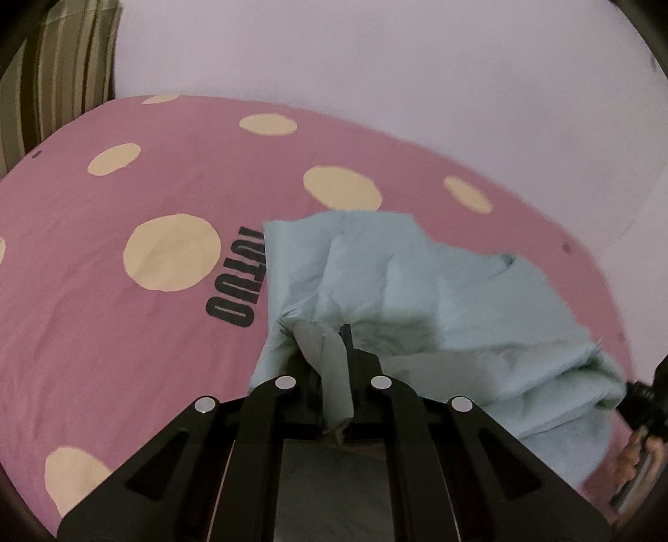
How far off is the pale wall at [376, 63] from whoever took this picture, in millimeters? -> Approximately 416 millimeters.
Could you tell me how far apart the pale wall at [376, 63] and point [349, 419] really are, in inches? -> About 24.2 inches.
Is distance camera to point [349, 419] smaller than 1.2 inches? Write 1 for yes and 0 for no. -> 0
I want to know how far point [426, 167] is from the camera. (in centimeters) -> About 46.0 centimeters.
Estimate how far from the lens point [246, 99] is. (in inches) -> It's roughly 20.2 inches from the lens.
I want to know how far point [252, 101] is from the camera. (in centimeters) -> That's 48.8 centimeters.
